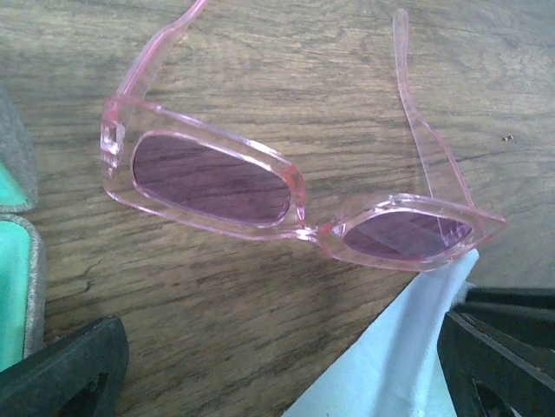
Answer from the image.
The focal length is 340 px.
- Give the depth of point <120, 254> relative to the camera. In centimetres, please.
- ~11.1 centimetres
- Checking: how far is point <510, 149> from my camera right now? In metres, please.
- ~0.229 metres
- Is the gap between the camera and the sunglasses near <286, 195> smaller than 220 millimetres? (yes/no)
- yes
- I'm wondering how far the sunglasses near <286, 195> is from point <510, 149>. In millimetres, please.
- ~178 millimetres
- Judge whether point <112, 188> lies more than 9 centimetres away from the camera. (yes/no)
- yes
